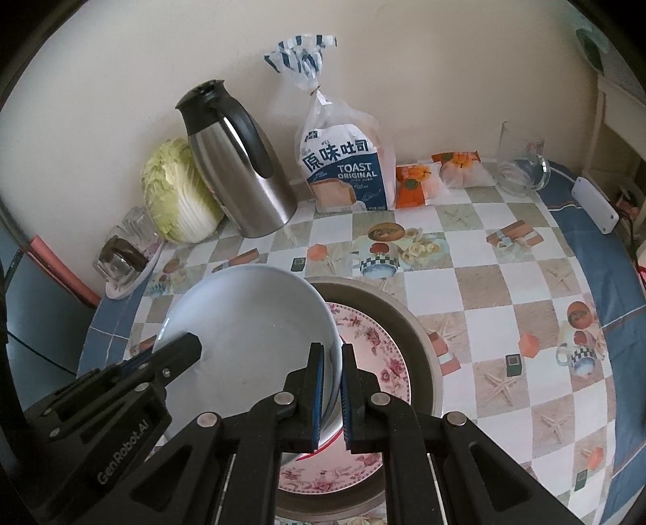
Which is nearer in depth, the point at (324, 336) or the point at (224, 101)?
The point at (324, 336).

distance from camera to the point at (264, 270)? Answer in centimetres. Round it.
14 cm.

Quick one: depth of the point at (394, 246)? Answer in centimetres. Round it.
33 cm.

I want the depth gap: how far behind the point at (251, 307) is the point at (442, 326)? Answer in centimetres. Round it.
10 cm.

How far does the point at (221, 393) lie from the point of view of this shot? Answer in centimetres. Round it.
14 cm.

